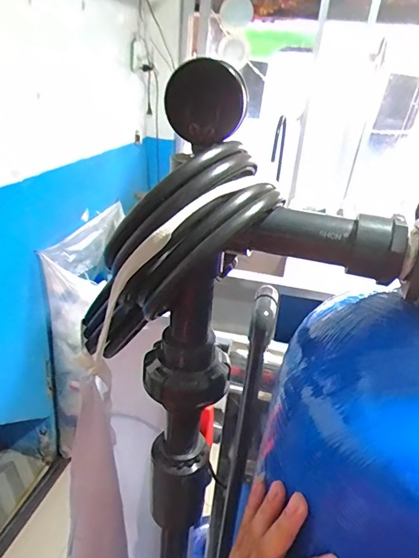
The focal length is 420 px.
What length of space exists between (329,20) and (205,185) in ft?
6.384

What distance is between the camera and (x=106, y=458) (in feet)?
1.355

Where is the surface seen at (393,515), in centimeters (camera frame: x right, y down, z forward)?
(11.2, 14.4, 25.1)

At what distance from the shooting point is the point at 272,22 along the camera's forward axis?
1927 millimetres

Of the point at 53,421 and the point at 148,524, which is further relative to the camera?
the point at 53,421

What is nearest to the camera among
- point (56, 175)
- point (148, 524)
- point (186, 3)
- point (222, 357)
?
point (222, 357)

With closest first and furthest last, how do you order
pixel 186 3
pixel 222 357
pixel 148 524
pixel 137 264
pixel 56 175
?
pixel 137 264 → pixel 222 357 → pixel 148 524 → pixel 56 175 → pixel 186 3

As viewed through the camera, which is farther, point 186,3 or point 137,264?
point 186,3

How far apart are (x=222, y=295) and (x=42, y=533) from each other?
109.9 cm

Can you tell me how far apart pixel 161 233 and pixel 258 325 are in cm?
25.5

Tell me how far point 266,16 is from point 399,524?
7.101 feet

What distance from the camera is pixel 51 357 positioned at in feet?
5.150

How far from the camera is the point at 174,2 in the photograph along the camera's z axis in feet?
5.849

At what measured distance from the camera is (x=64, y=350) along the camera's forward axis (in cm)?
154.9

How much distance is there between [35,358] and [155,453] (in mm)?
1256

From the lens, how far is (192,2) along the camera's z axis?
1868mm

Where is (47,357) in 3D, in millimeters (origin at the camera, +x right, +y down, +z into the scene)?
(-610, 297, 1560)

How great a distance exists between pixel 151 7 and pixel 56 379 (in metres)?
1.547

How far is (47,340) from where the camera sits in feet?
5.015

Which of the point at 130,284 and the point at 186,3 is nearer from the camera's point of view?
the point at 130,284

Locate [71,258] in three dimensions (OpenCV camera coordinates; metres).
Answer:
(-0.525, -0.078, 1.578)

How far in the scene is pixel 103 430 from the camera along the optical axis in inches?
15.56

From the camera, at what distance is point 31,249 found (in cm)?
133.6
